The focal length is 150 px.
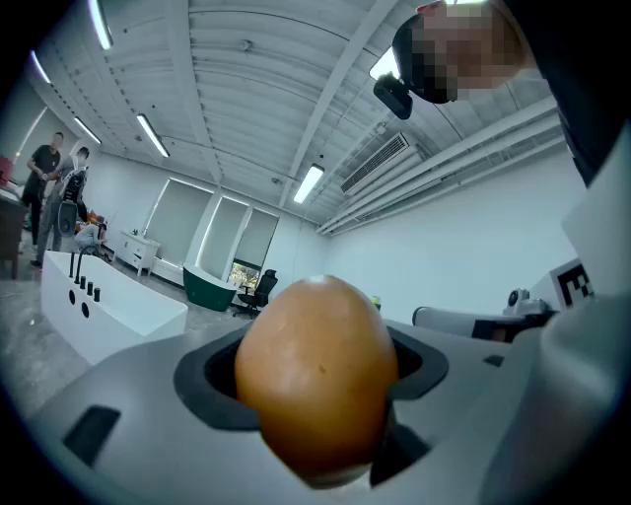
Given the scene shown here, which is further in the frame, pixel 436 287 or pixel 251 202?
pixel 251 202

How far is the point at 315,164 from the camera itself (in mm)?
1797

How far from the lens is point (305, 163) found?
2186 millimetres

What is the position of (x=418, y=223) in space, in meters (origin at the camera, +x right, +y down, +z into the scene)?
(1.367, -0.364, 1.731)

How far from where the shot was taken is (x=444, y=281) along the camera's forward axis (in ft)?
3.958

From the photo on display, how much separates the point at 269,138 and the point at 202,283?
2.768m

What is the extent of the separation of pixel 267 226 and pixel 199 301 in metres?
2.366

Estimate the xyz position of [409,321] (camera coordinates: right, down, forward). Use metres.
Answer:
(1.032, 0.772, 1.386)

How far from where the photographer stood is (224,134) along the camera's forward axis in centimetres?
181.0

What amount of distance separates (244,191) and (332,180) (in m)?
2.243

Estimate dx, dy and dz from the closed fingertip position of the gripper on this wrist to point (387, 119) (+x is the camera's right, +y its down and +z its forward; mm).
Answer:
(740, -1407, 1040)

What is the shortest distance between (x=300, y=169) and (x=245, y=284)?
289.9 centimetres

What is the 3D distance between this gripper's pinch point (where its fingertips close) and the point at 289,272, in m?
3.718

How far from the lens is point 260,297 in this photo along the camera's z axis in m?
2.860

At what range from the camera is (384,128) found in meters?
1.232

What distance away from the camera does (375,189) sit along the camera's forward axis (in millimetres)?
2022

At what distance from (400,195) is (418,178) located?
33.0 centimetres

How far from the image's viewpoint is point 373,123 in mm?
1103

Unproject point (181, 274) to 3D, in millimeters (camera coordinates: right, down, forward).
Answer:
(-3155, 567, 2809)

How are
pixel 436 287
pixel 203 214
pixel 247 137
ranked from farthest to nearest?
1. pixel 203 214
2. pixel 247 137
3. pixel 436 287

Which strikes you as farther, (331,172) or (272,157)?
(272,157)

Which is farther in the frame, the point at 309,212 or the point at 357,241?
the point at 309,212

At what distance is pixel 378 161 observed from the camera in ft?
5.026

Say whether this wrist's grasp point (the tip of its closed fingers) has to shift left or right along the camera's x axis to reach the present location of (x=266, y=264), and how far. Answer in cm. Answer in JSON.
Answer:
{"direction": "left", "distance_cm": 121.0}

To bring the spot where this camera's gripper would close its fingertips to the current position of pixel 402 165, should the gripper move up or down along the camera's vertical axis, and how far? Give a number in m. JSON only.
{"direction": "up", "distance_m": 1.032}

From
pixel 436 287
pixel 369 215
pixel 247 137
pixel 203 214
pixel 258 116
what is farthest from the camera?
pixel 203 214

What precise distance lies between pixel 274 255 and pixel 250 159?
223.9cm
